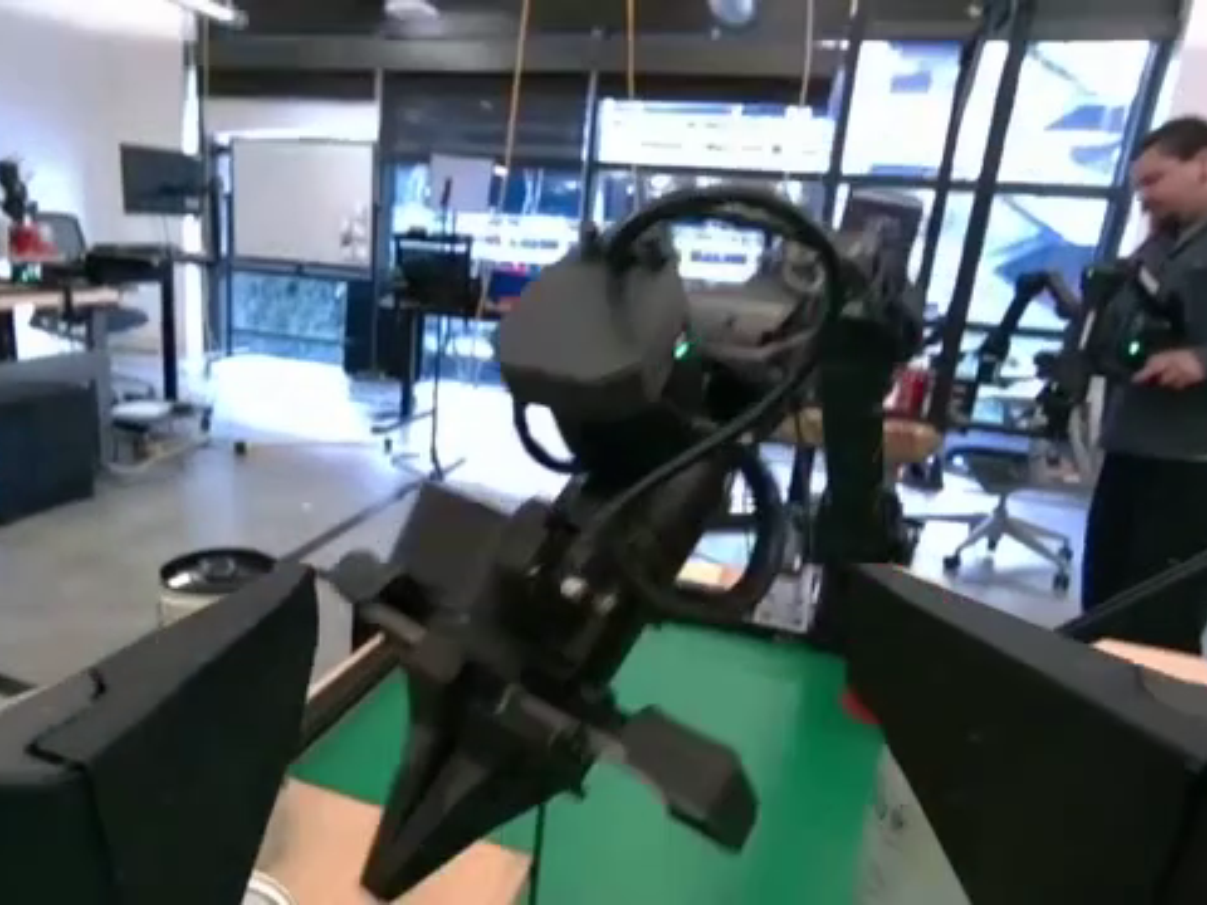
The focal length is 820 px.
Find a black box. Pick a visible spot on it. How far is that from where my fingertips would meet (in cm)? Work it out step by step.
Where the fingertips would meet: at (582, 604), depth ~ 11.0 cm
Black box: at (23, 428), depth ~ 269.1 cm
Ahead = object depth - fingertip depth = 269.1 - 11.0 = 258.1 cm
Right of the fingertips ~ -161.8 cm
Down from the fingertips ~ -12.9 cm
Straight-line distance = sqrt(ahead**2 + right**2 + down**2) = sqrt(258.1**2 + (-161.8)**2 + (-12.9)**2) = 304.9 cm
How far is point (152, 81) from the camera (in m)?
3.837
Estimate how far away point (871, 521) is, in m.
0.698
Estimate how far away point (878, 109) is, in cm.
352.5
